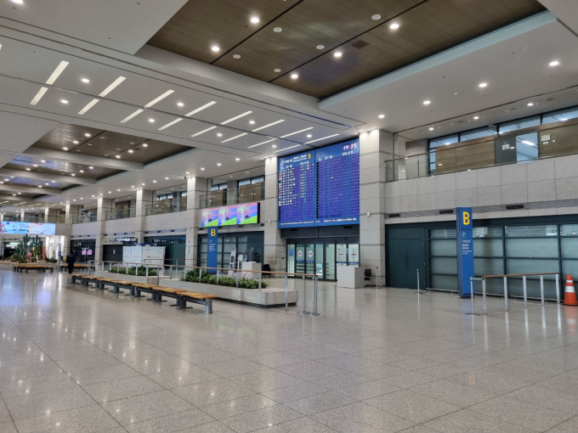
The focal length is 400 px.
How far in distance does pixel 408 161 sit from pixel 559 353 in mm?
11630

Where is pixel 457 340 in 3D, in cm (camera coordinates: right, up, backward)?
(277, -204, -653)

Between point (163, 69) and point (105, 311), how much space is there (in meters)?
6.62

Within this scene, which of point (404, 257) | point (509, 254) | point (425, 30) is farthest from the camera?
point (404, 257)

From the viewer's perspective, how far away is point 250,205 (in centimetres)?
2348

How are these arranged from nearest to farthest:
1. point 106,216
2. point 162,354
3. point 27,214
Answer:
1. point 162,354
2. point 106,216
3. point 27,214

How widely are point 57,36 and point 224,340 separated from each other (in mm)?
8279

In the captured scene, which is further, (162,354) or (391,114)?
(391,114)

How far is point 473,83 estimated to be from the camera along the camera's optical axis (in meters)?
12.1

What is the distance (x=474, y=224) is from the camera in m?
14.4

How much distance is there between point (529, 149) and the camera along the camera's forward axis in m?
13.0

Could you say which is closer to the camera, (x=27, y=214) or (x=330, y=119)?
(x=330, y=119)

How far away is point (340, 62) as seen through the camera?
38.0 ft

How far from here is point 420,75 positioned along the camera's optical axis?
11523 millimetres

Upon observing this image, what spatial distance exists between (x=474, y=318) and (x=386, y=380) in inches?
209

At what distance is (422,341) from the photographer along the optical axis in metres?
6.47

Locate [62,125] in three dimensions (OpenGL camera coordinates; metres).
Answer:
(-9.90, 3.99, -17.41)

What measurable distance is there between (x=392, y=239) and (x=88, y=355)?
44.4 ft

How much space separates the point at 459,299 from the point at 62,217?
44.2m

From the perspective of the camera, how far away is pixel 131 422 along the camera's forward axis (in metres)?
3.27

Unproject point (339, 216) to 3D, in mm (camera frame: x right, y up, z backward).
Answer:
(2339, -20, -18422)

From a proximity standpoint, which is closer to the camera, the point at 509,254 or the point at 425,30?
the point at 425,30

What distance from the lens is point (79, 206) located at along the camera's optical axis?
44938 millimetres
